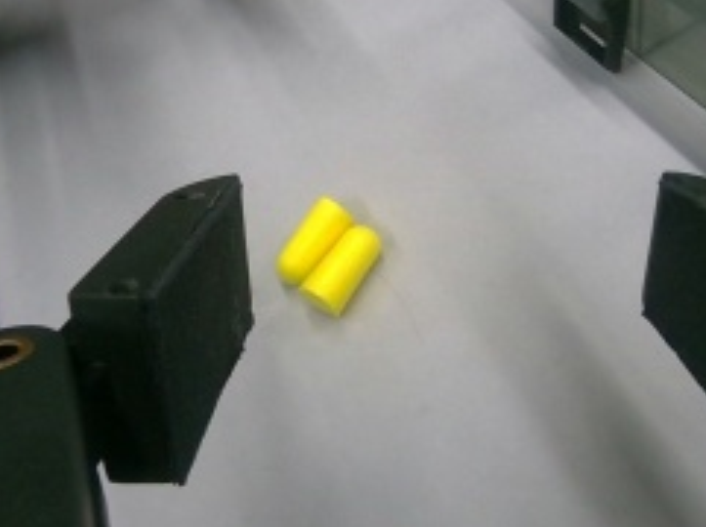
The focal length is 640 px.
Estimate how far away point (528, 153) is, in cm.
17.7
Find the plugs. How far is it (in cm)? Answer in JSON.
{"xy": [329, 259], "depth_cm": 16.5}
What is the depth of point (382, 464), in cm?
14.4
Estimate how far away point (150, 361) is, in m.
0.069
